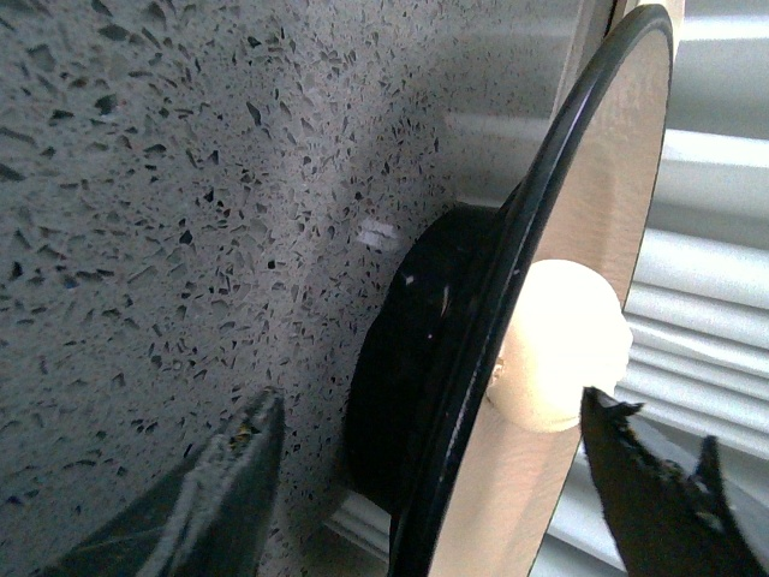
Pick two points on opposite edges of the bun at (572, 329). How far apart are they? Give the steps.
Actual size ~ 5.3 cm
Endpoints: (539, 431), (592, 270)
Size in the image = sqrt((592 - 539)**2 + (431 - 270)**2) = 169 px
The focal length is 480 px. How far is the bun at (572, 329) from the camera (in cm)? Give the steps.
Depth = focal length * actual size / size in the image = 480 * 5.3 / 169 = 15.1 cm
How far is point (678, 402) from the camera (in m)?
0.53
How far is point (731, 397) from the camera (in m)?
0.50
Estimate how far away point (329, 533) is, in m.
0.14
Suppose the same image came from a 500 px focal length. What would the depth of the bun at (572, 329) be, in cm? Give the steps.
Depth = focal length * actual size / size in the image = 500 * 5.3 / 169 = 15.7 cm
